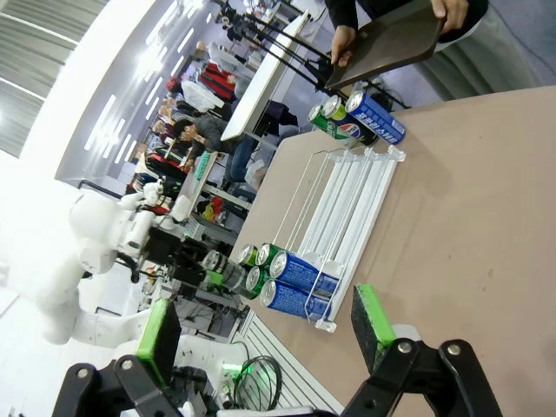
**Question:** Please report the distance between the lens and the point at (142,294). Round it.
**Answer:** Its depth is about 265 cm.

**Question:** Please report the distance between the lens and the point at (88,147). Round it.
**Answer:** Its depth is about 366 cm.

**Question:** Please report the distance between the lens and the point at (262,291). Round it.
**Answer:** Its depth is about 57 cm.

